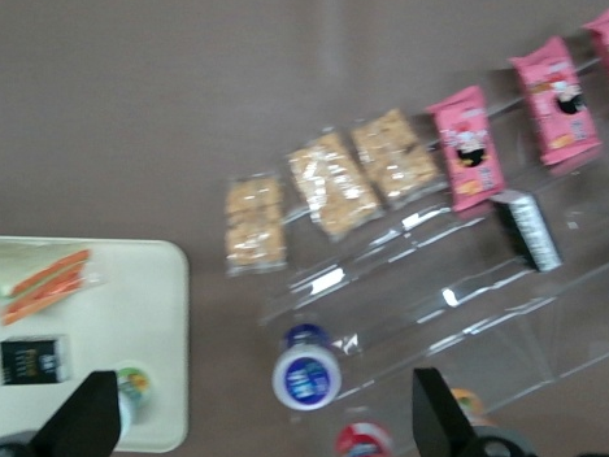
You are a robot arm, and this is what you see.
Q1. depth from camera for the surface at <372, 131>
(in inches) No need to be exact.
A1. Somewhere near 22 in.

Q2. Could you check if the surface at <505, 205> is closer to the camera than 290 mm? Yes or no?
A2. no

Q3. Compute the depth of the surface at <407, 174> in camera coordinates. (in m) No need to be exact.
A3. It's about 0.54 m away.

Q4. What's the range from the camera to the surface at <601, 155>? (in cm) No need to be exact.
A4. I'd say 58 cm.

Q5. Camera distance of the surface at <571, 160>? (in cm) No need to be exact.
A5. Somewhere near 54 cm.

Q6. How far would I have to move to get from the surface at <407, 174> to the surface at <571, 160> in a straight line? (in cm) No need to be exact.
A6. ~18 cm

